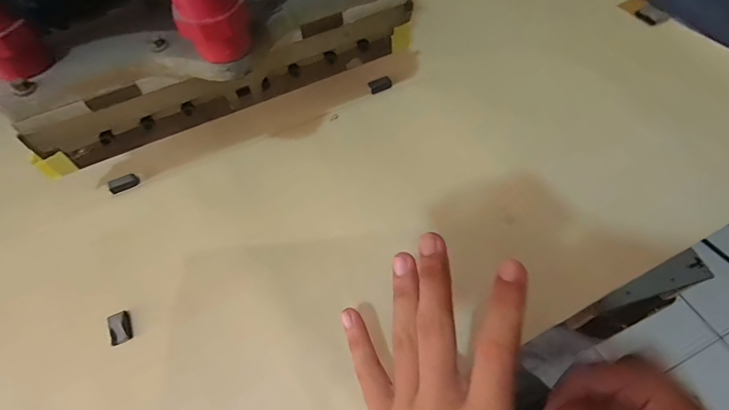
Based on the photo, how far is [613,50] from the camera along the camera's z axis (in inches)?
16.07

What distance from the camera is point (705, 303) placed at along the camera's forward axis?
1.100 metres

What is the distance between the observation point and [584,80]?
40.6cm

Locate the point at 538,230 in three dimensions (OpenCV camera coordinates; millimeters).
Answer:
(137, 20, 300)

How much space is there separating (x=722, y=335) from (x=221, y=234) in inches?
54.91

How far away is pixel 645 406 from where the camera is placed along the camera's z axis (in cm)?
24.7

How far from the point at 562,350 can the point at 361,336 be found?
1.035m

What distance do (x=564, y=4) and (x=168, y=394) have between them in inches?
21.95

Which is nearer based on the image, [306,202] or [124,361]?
[124,361]

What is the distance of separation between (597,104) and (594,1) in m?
0.150

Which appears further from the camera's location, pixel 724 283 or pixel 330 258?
pixel 724 283

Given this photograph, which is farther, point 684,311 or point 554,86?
point 684,311

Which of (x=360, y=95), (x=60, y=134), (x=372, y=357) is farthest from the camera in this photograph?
(x=360, y=95)

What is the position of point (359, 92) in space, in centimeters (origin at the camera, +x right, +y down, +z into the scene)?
(-0.5, -11.5, 39.2)

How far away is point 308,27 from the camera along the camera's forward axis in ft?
0.863

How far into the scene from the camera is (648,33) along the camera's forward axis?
408 mm

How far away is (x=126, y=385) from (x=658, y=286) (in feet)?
3.849

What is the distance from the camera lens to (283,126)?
372 mm

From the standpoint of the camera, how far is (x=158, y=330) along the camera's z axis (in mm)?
279

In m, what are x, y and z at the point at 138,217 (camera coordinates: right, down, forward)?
(-0.196, 0.011, 0.333)

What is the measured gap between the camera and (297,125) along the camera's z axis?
373mm

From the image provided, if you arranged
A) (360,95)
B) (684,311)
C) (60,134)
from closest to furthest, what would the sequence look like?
(60,134), (360,95), (684,311)

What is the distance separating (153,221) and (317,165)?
149 mm
